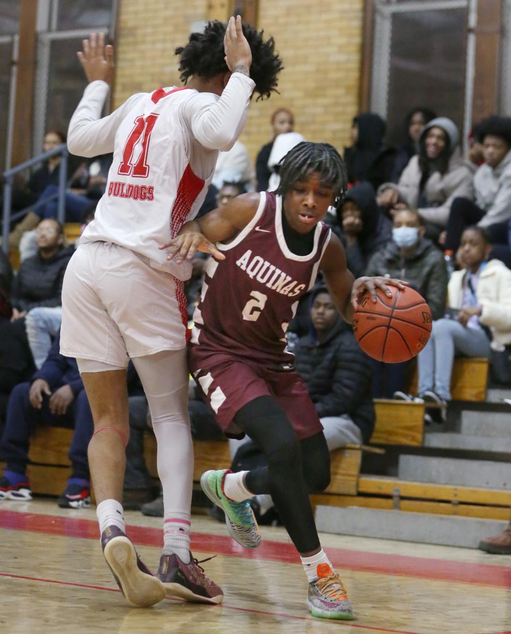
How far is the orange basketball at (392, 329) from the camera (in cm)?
376.8
